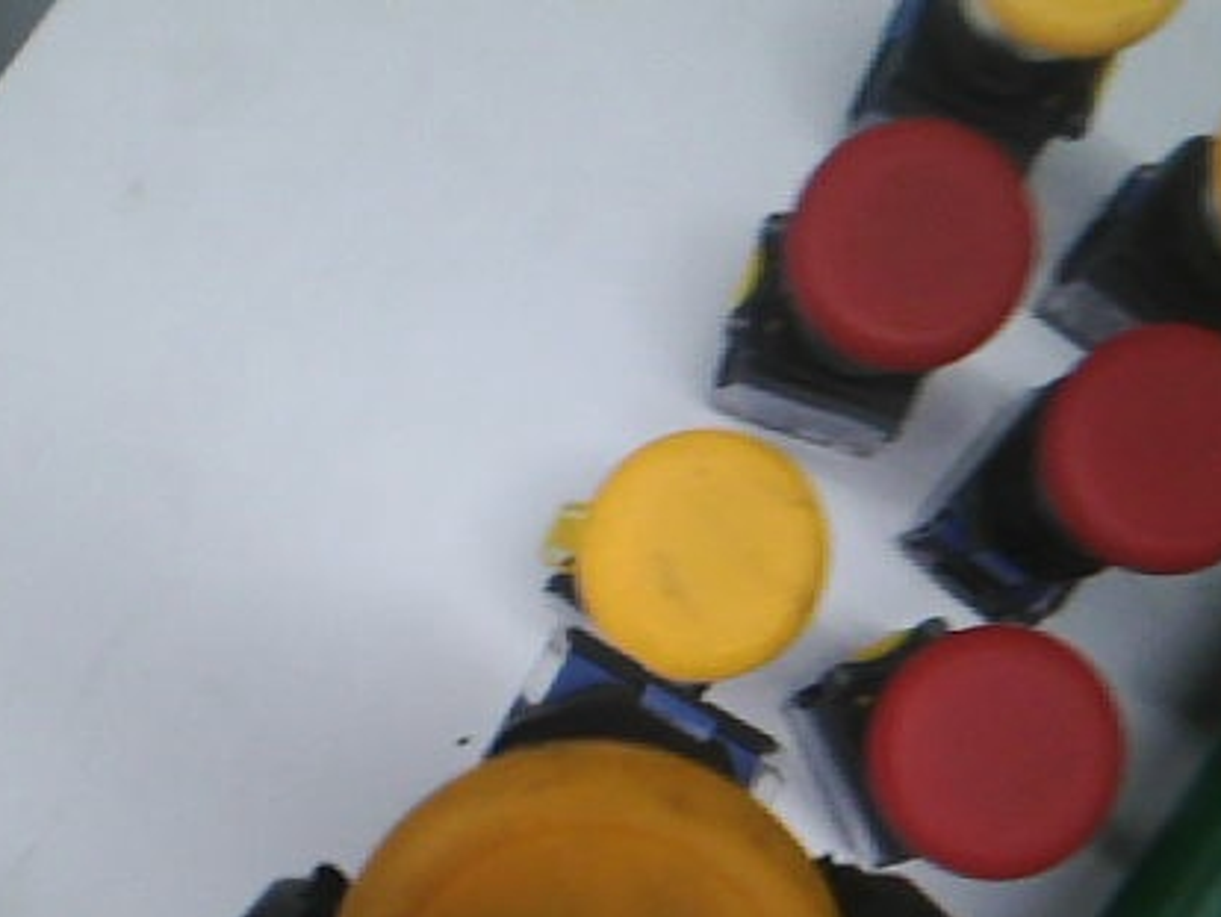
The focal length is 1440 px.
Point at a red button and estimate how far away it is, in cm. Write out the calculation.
Position in the image: (912, 222)
Edge pixels: (853, 360), (967, 131)
Size in the image = sqrt((967 - 853)^2 + (360 - 131)^2) = 256 px
True size ≈ 4.0 cm
Distance from the camera = focal length * true size / size in the image = 1440 * 4.0 / 256 = 22.5 cm
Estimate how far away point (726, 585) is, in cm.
22.0
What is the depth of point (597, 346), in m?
0.293
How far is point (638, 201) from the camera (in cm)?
29.5
